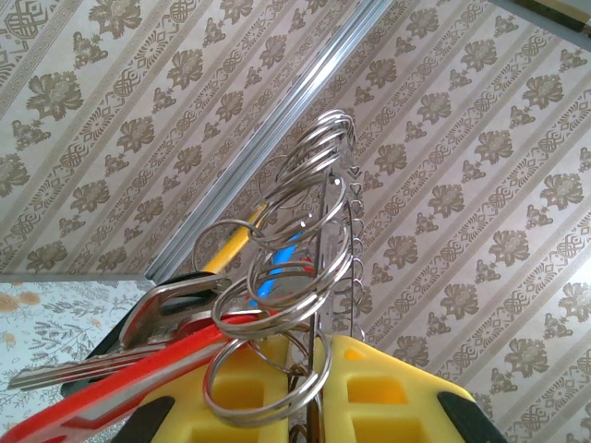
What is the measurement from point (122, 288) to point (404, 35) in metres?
0.810

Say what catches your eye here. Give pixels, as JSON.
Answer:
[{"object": "plain silver key", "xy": [111, 365]}]

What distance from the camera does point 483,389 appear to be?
2.111 ft

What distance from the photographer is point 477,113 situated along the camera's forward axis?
2.336 ft

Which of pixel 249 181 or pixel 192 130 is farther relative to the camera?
pixel 249 181

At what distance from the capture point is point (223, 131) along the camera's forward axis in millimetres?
746

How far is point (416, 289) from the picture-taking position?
70.5 cm

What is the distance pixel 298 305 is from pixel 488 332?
0.702 meters

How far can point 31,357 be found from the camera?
47.7cm

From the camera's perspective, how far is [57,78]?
0.453 meters

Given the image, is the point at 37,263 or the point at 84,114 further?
the point at 37,263

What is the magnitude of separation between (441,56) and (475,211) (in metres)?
0.335

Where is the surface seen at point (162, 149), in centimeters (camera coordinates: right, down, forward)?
(-25.1, -13.3, 65.9)

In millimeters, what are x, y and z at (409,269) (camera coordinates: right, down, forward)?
(220, 93, 714)

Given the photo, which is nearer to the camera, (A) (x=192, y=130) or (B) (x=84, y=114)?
(B) (x=84, y=114)

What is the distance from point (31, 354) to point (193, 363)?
54.8cm

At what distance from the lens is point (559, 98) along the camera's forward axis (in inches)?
26.26

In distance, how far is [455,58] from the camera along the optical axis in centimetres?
74.0
